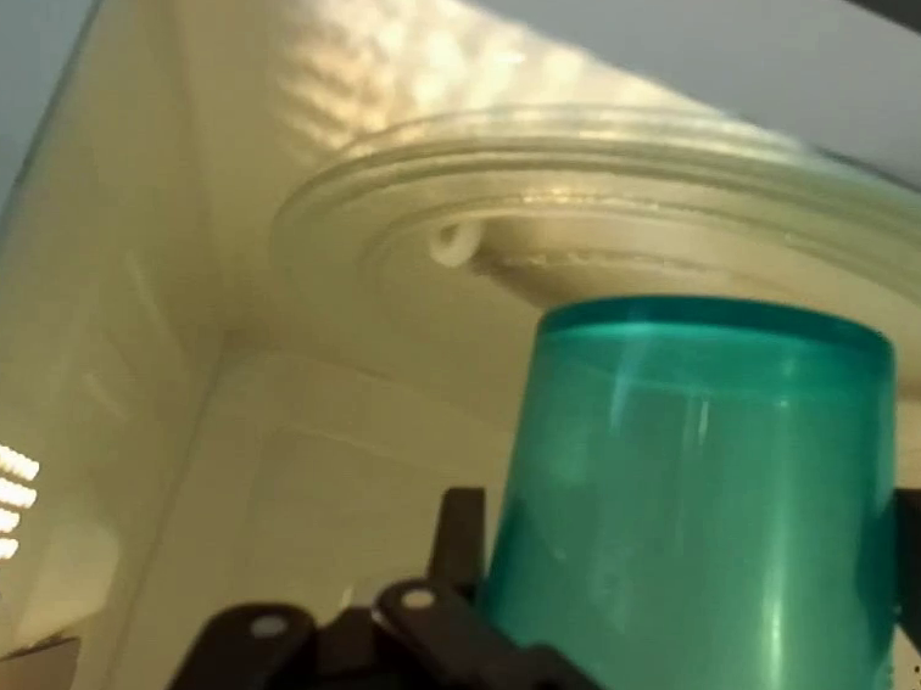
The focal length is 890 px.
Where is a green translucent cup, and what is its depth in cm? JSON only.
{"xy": [703, 517], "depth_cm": 14.2}
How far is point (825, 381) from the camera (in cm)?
15.0
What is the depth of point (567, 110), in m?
0.164
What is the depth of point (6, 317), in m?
0.132
